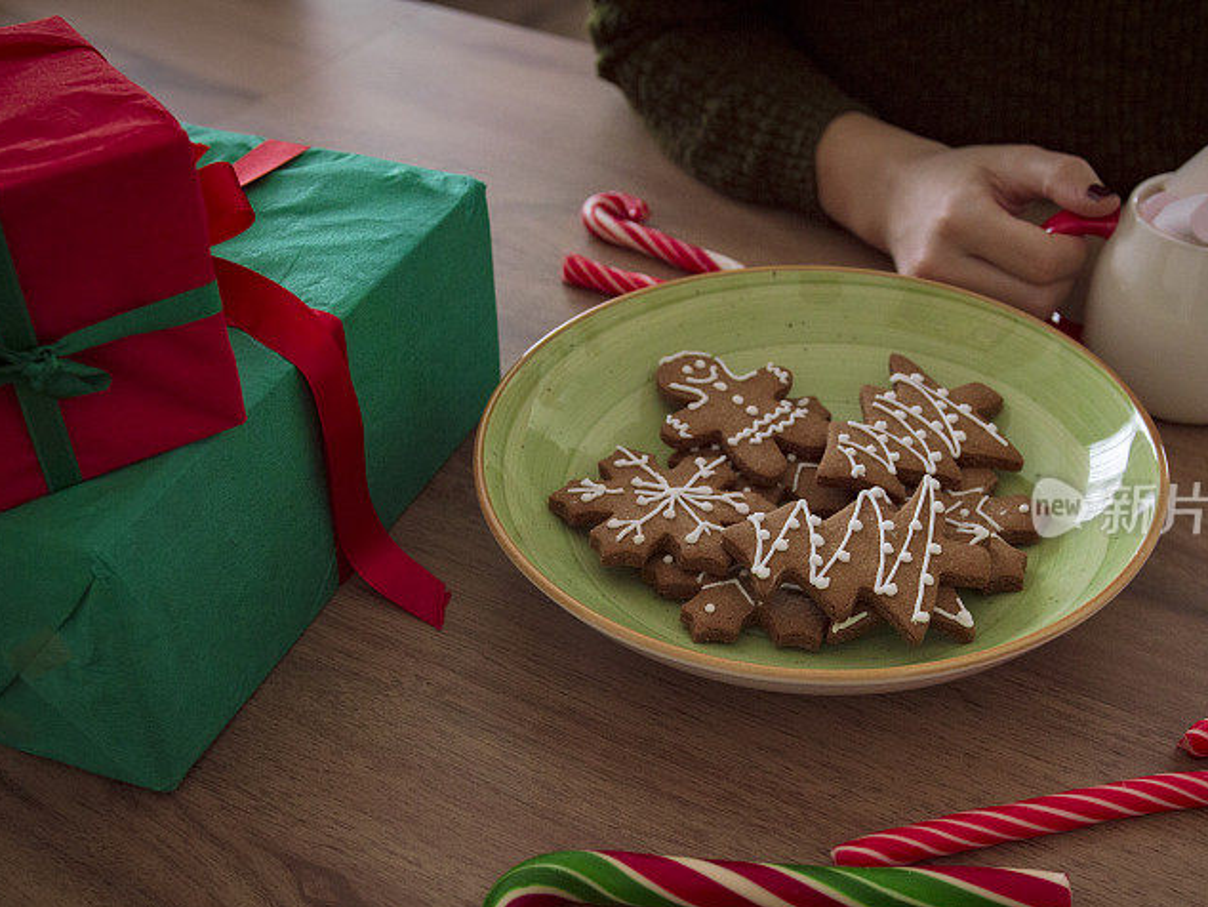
**ok so the green ceramic plate at pixel [824, 364] or the gingerbread cookie at pixel [862, 555], which is the big one
Tell me briefly.**
Larger one: the green ceramic plate.

**Which is nearer to us in this shot, the green ceramic plate at pixel [824, 364] or the red and white candy cane at pixel [1087, 803]? Tell me briefly.**
Should be the red and white candy cane.

**Determine the distance from the gingerbread cookie at pixel [862, 555] to the green ceramic plate at pixel [824, 364]. Tell me briefly.**
Around 153 mm.

